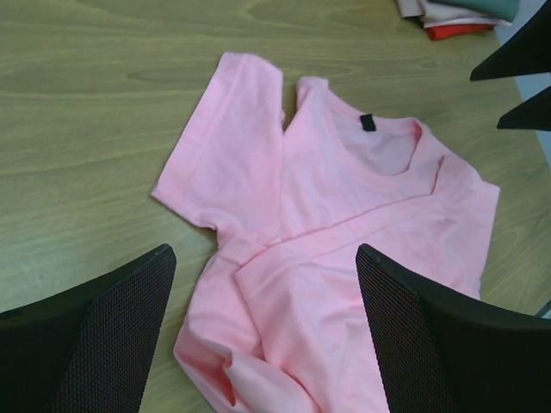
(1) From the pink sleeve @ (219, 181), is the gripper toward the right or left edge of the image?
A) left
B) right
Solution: B)
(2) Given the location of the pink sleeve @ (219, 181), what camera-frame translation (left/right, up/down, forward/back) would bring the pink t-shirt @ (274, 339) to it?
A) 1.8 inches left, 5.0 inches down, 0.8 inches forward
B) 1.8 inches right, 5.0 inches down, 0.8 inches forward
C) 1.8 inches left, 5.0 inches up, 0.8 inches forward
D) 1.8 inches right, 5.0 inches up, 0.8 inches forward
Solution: C)
